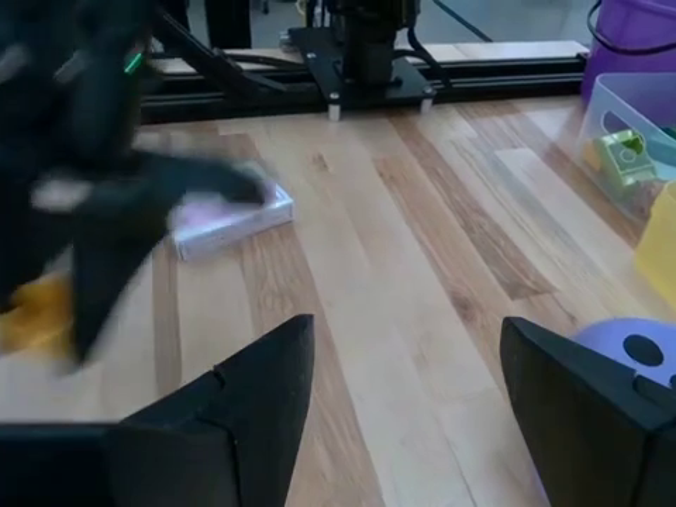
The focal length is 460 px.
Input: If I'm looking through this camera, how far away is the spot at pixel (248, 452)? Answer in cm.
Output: The depth is 6.6 centimetres.
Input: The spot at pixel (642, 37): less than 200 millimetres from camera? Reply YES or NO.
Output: NO
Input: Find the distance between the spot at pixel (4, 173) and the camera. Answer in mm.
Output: Roughly 193 millimetres.
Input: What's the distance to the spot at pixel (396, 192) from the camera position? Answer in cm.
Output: Looks like 40.2 centimetres.
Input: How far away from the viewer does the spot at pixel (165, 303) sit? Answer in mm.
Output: That's 303 millimetres.
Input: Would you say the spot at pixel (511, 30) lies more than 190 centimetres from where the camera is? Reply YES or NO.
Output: YES
